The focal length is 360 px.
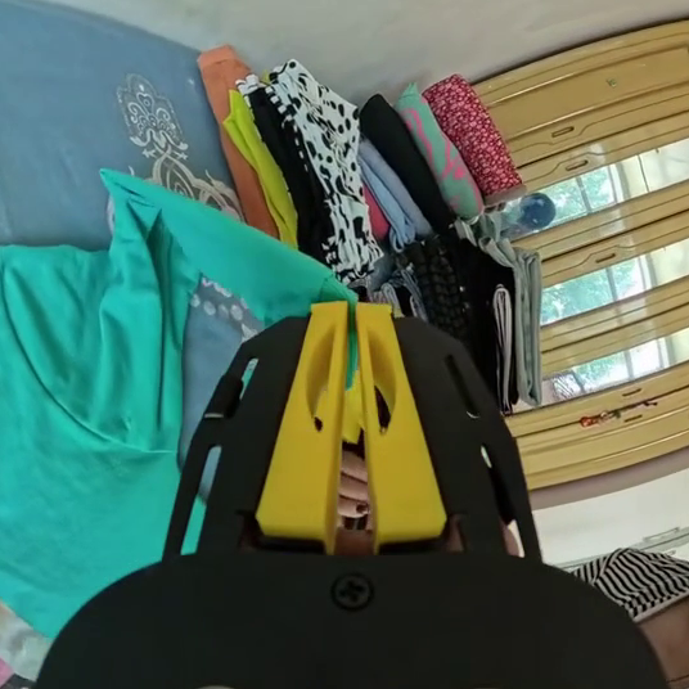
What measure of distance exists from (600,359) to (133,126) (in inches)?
78.79

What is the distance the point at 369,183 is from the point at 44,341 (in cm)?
95.2

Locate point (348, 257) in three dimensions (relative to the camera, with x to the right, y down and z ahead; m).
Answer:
(0.007, -0.135, 0.554)

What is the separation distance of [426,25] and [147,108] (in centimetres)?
82.0

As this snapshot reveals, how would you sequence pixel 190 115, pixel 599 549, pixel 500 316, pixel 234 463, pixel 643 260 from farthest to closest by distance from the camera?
pixel 599 549 > pixel 643 260 > pixel 500 316 > pixel 190 115 > pixel 234 463

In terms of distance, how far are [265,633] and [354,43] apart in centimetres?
108.7

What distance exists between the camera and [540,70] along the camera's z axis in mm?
1133

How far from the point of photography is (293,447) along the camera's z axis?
0.253ft

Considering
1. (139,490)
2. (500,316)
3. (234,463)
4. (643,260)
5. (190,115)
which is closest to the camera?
(234,463)

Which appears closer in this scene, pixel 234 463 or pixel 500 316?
pixel 234 463

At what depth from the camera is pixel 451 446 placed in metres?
0.08

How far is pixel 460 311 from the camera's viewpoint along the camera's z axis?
95.1 centimetres

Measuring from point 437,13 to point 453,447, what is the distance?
1126mm

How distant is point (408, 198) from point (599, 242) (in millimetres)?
983

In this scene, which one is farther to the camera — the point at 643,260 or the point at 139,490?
the point at 643,260

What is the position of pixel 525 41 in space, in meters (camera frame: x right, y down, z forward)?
(0.696, -1.150, 0.979)

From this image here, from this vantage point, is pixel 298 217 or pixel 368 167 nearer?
pixel 298 217

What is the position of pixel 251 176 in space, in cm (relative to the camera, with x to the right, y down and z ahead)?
(-15.5, -27.5, 54.8)

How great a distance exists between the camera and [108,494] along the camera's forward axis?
282mm

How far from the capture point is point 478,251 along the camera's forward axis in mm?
928

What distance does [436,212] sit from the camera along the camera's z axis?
3.337ft

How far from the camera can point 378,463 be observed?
2.92 inches

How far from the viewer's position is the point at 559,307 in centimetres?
153.4
